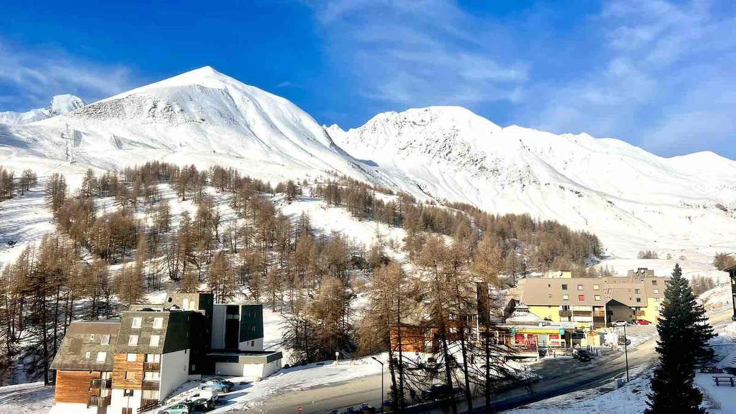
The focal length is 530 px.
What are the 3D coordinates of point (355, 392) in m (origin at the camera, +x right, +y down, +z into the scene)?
(-1.08, 15.87, 45.28)

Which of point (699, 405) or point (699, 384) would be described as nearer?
point (699, 405)

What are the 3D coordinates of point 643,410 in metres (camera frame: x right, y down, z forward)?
(16.34, 12.03, 31.33)

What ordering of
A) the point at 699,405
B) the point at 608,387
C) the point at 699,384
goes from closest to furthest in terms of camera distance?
the point at 699,405, the point at 699,384, the point at 608,387

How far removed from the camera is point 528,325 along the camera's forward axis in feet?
224

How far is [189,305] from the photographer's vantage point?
58219 mm

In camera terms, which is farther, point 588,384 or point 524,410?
point 588,384

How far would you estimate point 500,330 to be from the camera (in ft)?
95.5

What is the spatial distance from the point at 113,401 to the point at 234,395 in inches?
461

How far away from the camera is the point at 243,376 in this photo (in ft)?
175

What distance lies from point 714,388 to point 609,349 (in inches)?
1261

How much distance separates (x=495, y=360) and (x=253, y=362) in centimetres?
3103

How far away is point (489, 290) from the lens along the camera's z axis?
3047 cm

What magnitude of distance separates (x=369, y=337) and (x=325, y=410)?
343 inches

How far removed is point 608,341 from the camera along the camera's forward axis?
68688 mm

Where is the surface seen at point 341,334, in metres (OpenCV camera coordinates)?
(-3.47, 16.99, 70.38)

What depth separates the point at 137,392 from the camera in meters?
47.7

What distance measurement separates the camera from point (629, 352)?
197ft

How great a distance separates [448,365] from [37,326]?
61.3 m

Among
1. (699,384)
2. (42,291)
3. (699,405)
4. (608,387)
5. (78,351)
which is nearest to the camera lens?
(699,405)

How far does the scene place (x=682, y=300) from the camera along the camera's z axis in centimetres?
4372

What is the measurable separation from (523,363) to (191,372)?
111 feet

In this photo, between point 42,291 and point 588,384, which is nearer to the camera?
point 588,384
